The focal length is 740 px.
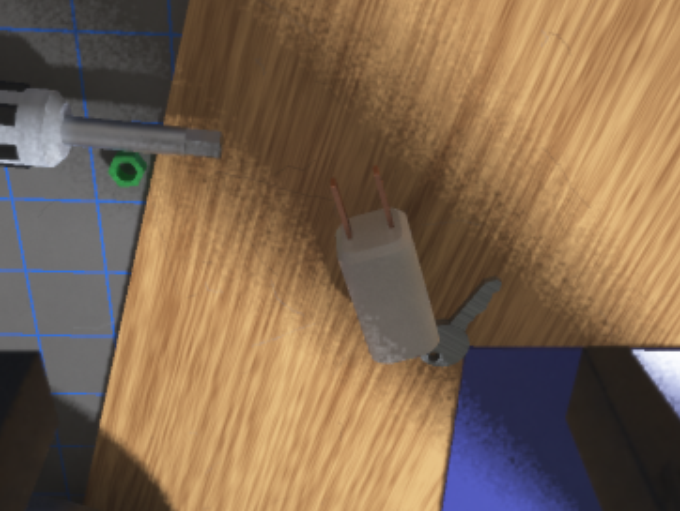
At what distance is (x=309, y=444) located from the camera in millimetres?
284

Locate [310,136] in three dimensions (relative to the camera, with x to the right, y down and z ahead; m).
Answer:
(-0.009, -0.035, 0.221)

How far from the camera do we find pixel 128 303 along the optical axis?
0.248 metres

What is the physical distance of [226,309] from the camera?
0.824ft

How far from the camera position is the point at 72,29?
0.671ft

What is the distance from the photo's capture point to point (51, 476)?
0.954 ft

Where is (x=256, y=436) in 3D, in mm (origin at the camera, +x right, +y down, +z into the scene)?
(-32, 68, 281)

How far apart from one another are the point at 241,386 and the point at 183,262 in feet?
0.180

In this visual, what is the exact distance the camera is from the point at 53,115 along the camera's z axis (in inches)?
7.74

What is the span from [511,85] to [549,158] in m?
0.027

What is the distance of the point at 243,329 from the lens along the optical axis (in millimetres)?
256

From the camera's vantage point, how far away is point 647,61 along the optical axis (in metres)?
0.213

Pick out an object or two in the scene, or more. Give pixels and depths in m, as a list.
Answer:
- plug (386, 280): 0.216 m
- nut (121, 173): 0.225 m
- tile (532, 449): 0.287 m
- key (459, 324): 0.254 m
